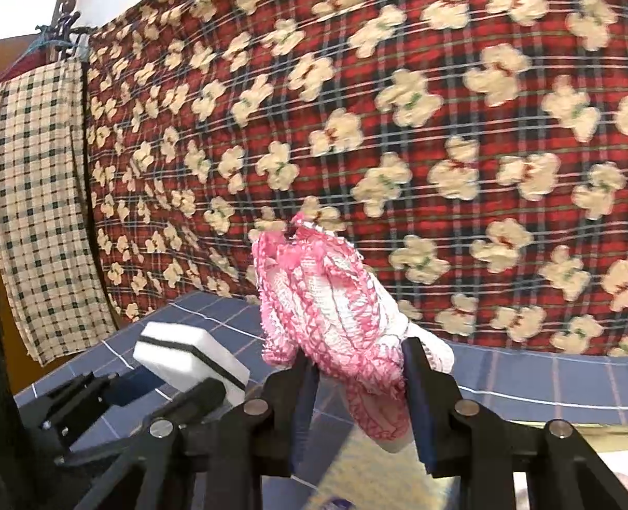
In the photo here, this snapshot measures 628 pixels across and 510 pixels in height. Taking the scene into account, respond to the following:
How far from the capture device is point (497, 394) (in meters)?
0.300

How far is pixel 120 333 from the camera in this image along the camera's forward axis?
534 mm

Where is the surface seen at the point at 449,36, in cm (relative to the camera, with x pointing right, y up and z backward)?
(14.5, 25.4, -27.8)

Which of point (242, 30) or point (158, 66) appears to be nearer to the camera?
point (242, 30)

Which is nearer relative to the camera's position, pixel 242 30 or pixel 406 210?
pixel 406 210

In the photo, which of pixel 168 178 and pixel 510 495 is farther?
pixel 168 178

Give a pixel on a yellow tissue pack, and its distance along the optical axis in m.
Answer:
(380, 504), 0.164 m

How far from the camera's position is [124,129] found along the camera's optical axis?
2.126 feet

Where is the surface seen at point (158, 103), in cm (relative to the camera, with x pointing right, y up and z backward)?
(-33.5, 31.2, -55.6)

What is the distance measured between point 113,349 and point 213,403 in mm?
460

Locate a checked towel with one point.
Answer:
(43, 208)

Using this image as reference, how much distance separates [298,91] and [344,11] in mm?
137

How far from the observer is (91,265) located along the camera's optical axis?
2.814 ft

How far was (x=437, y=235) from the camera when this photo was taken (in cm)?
37.6

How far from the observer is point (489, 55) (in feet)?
0.858

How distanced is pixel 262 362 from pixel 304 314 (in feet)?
1.162

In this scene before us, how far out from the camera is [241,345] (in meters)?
0.479

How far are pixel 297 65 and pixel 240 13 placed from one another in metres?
0.181

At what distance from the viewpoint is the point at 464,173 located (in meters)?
0.332
